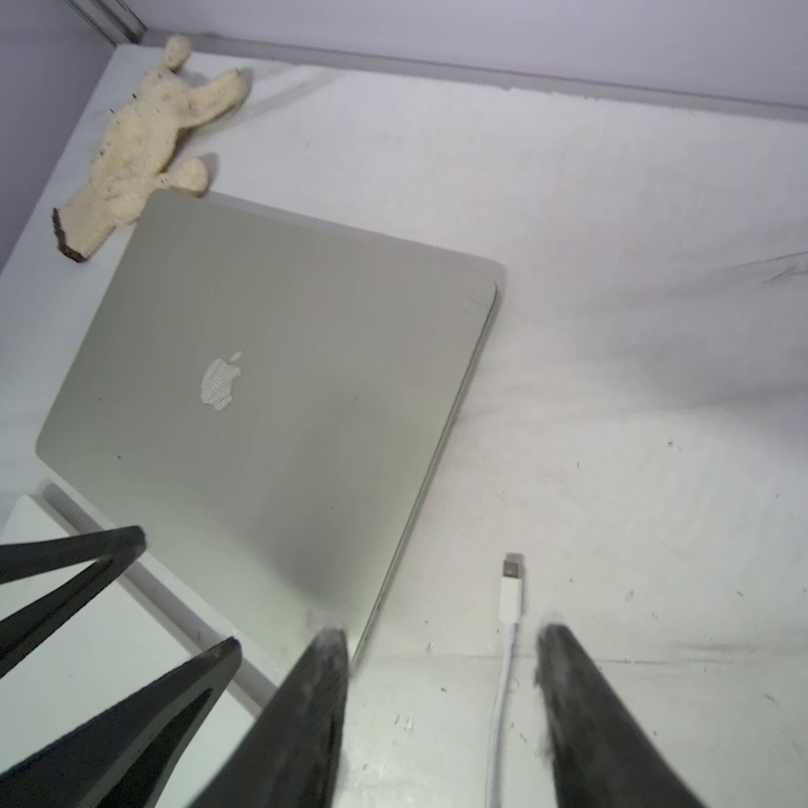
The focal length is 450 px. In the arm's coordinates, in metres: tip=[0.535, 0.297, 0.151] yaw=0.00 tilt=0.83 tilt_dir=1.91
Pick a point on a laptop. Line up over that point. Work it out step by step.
Laptop: at (250, 419)
Where the gripper would land: (535, 600)
Offset right in the image ≈ -0.164 m
Offset up in the image ≈ 0.091 m
Image right, in the arm's axes = (cos(yaw), sin(yaw)) = (cos(0.00), sin(0.00)) = (1.000, 0.000)
Image up, in the arm's axes = (-sin(yaw), cos(yaw)) = (0.000, 1.000)
Move = offset right * image right + offset up * image up = -0.164 * (1.000, 0.000) + 0.091 * (0.000, 1.000) = (-0.164, 0.091) m
New position = tip + move = (0.535, 0.297) + (-0.164, 0.091) = (0.371, 0.388) m
Length of the move = sqrt((-0.164)^2 + 0.091^2) = 0.188 m
Lined up already (within 0.02 m)? 0.188 >= 0.02, so no
